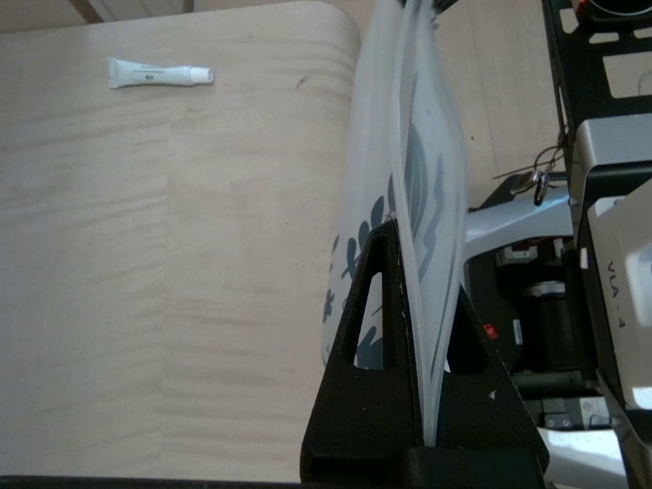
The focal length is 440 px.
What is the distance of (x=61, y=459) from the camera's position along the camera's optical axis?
242mm

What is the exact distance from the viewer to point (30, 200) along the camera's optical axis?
0.288m

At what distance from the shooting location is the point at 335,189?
0.275 metres

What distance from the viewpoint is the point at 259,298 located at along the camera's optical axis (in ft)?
0.844

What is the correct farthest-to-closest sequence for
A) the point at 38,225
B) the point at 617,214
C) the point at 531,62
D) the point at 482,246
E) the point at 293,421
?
the point at 531,62 → the point at 482,246 → the point at 617,214 → the point at 38,225 → the point at 293,421

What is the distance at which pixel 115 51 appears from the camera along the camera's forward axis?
1.037 ft

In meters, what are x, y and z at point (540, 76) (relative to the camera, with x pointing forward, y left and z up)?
(1.125, -0.569, 0.447)

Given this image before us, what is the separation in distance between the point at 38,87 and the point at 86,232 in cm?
11.4

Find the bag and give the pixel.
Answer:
(426, 136)

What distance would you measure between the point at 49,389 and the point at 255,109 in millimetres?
204

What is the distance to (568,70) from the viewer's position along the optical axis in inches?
17.80

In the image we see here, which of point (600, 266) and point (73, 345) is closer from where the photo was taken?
point (73, 345)

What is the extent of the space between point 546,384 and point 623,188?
0.402m

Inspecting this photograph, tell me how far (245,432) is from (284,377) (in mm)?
34

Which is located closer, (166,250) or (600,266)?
(166,250)

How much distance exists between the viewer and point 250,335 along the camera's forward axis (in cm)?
25.1

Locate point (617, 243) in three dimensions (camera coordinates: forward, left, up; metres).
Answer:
(0.368, -0.258, 0.001)

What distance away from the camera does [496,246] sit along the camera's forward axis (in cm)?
75.3
